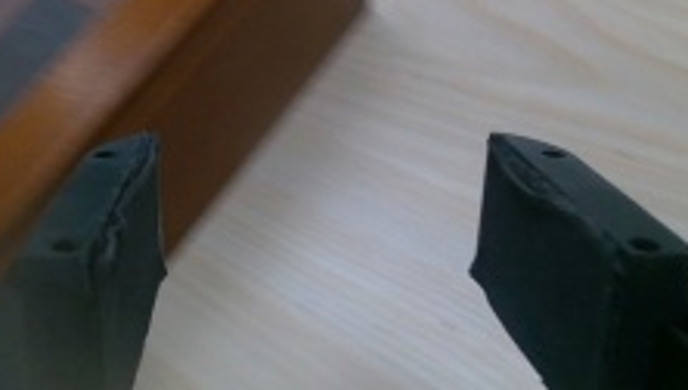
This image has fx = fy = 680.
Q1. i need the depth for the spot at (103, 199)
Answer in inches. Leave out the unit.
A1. 3.1

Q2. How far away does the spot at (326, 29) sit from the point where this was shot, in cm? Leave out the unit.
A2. 21.2

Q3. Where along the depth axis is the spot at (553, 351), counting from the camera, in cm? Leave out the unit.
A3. 8.8

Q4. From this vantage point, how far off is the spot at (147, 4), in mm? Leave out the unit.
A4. 164

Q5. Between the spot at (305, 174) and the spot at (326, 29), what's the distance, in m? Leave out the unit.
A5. 0.048

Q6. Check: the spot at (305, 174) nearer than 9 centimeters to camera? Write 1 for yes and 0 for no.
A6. 0

